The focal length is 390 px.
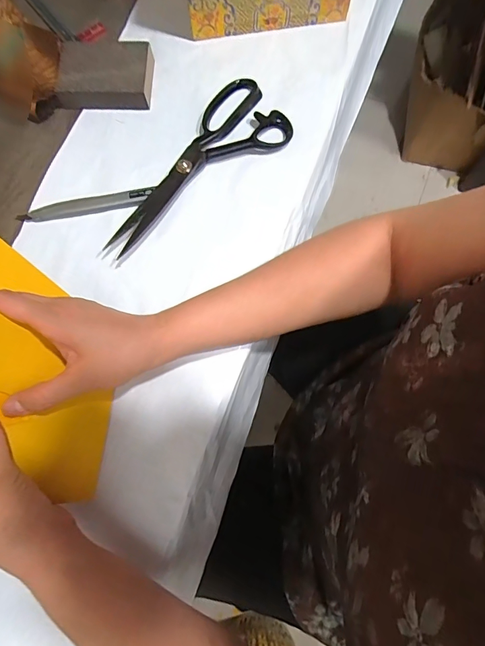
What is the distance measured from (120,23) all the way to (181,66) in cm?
10.1

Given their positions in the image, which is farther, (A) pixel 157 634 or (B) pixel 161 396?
(B) pixel 161 396

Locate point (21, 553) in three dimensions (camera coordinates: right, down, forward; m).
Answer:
(-0.146, 0.153, 0.261)

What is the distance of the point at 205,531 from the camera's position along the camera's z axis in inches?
15.21

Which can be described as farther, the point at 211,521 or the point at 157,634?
the point at 211,521

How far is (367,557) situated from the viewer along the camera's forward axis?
232mm

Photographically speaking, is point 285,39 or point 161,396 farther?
point 285,39

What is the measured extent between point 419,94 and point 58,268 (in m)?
1.098

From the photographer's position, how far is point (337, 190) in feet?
3.886

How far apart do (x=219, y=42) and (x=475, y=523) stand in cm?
52.2

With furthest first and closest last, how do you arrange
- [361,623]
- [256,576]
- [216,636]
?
[256,576]
[216,636]
[361,623]

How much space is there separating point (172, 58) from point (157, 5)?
8.3cm

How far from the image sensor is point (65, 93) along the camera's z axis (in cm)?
42.8

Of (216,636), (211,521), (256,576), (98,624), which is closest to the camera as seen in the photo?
(98,624)

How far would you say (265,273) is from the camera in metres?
0.336

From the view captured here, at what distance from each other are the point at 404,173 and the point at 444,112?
0.683 feet

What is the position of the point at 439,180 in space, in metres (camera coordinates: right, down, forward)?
(0.611, -0.444, 1.222)

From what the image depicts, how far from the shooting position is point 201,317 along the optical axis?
320 mm

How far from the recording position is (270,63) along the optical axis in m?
0.460

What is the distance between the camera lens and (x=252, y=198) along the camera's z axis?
0.420m

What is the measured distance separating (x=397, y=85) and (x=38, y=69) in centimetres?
131.2

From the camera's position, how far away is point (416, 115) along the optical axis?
113.1cm

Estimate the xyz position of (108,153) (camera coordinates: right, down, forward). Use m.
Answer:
(-0.147, -0.187, 0.432)
